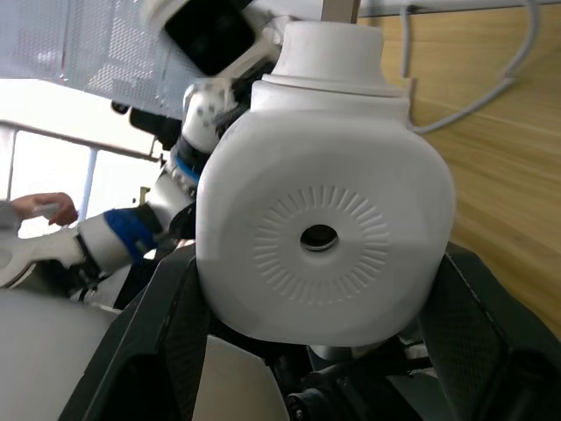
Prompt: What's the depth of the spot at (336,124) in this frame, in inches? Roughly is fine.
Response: approximately 3 inches

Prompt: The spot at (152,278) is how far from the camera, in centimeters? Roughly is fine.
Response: approximately 8 centimeters

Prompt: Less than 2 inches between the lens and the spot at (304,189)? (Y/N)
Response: N

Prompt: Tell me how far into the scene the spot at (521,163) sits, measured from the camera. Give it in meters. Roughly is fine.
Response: approximately 0.30 meters

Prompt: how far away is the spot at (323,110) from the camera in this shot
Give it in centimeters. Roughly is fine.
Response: approximately 7 centimeters

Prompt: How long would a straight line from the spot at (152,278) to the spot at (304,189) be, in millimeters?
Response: approximately 39 millimeters

